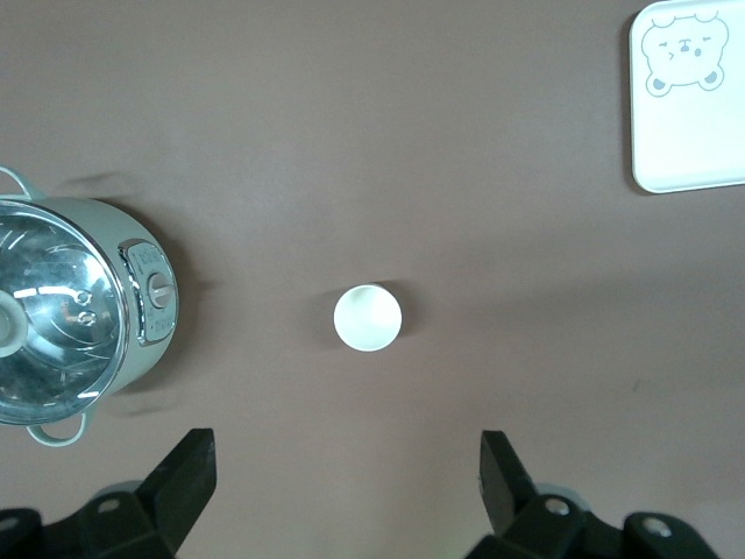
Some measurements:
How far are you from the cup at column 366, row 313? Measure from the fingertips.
0.364m
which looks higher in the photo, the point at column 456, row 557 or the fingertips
the fingertips
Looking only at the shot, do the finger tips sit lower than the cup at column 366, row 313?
yes
